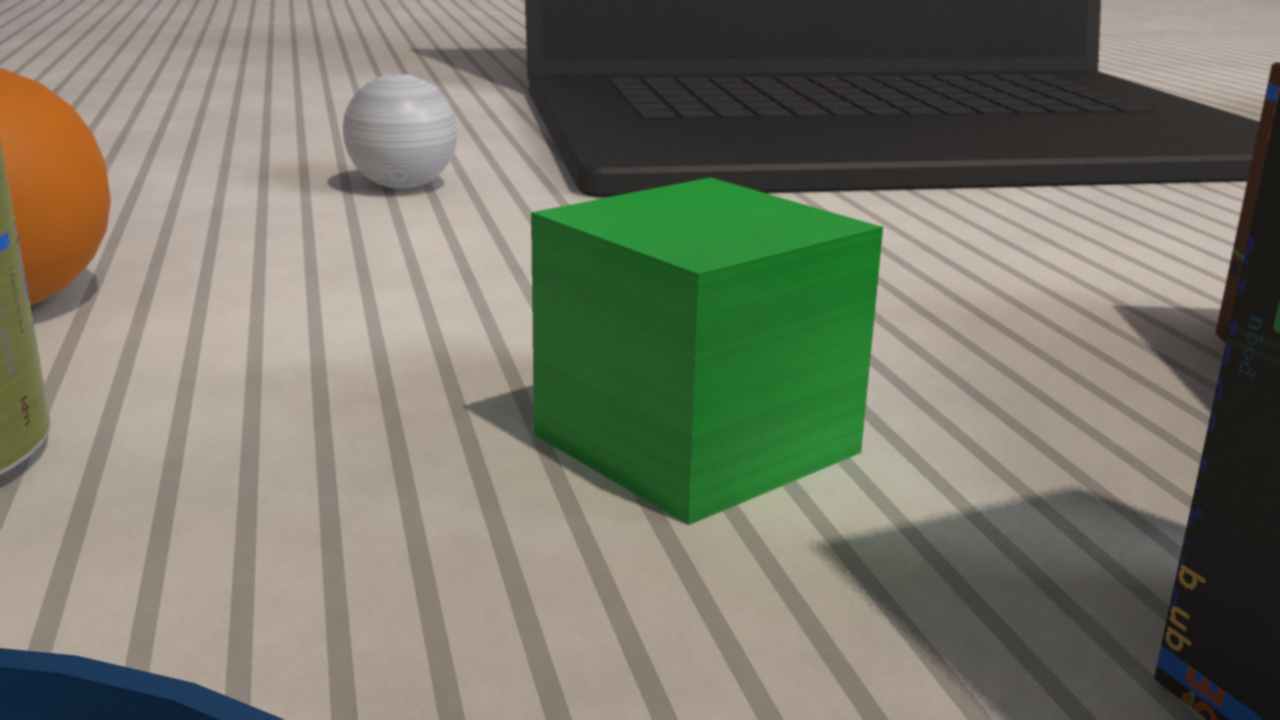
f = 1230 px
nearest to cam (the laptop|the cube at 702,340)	the cube
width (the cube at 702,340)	75 mm
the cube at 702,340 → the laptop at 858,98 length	435 mm
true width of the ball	43 mm
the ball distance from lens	469 mm
